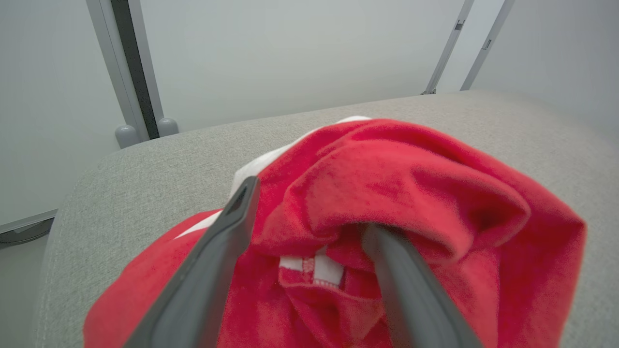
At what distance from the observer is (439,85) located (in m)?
1.06

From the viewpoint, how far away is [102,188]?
211 mm

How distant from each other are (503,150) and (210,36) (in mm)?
547

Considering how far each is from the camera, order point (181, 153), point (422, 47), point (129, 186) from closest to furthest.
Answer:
point (129, 186) < point (181, 153) < point (422, 47)

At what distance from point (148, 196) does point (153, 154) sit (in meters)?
0.07

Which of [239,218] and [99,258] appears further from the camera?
[99,258]

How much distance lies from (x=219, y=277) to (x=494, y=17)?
1164mm

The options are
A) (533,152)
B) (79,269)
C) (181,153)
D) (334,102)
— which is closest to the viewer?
(79,269)

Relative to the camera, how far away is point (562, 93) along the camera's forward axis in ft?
2.25

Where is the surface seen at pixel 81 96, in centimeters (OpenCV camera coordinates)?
(-40.4, -13.6, 40.2)

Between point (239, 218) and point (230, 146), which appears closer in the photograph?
point (239, 218)

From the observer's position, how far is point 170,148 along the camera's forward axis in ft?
0.85

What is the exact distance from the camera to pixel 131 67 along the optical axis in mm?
427

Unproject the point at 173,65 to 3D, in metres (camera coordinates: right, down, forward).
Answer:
(-0.267, -0.213, 0.462)

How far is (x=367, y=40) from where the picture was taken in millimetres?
699

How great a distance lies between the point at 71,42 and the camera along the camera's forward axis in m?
0.35

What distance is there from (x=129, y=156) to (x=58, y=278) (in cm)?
13.4

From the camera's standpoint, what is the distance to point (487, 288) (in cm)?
8.2

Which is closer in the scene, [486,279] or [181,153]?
[486,279]

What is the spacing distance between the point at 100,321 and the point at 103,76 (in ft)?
1.59

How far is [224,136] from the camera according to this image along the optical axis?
289 millimetres

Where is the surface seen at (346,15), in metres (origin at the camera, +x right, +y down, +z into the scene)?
(0.100, -0.410, 0.607)

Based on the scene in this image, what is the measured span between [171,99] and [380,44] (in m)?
0.62
